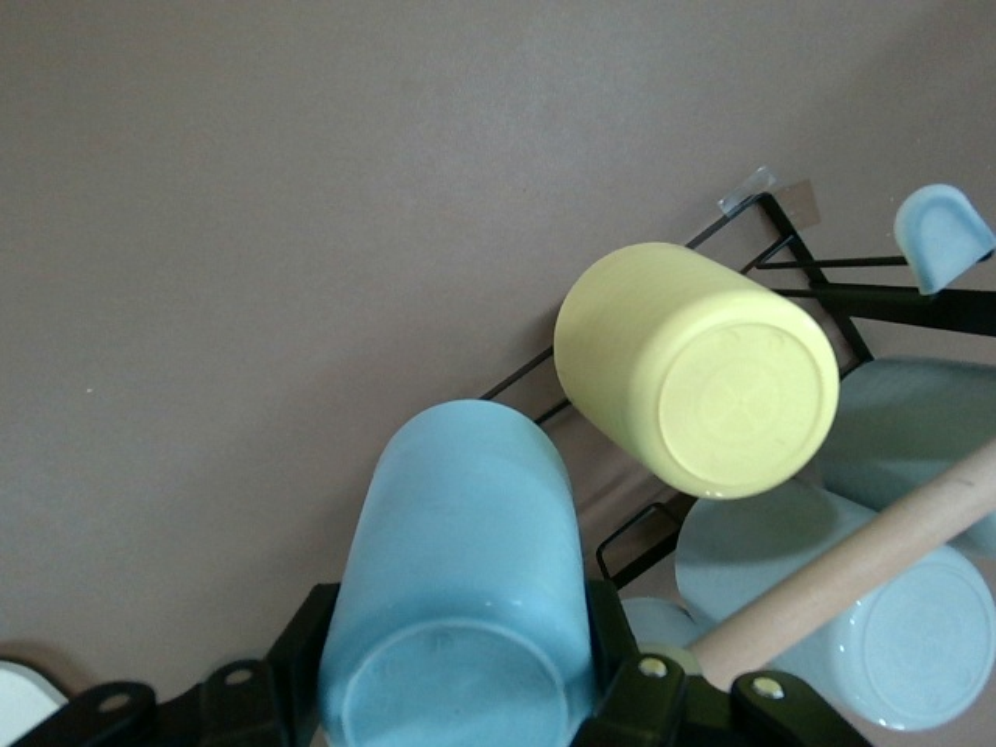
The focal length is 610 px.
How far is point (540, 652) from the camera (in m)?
0.11
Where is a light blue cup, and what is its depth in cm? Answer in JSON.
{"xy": [458, 645], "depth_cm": 11.2}
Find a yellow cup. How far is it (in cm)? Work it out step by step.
Pixel: (704, 372)
Opposite edges: (644, 464), (742, 278)
Span in the image = sqrt((742 - 644)**2 + (464 - 278)**2) = 210 px
Physical span ~ 5.7 cm
Distance = focal length * physical span / span in the image = 610 * 5.7 / 210 = 16.6 cm
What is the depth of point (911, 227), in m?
0.15
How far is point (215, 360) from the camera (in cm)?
30.6
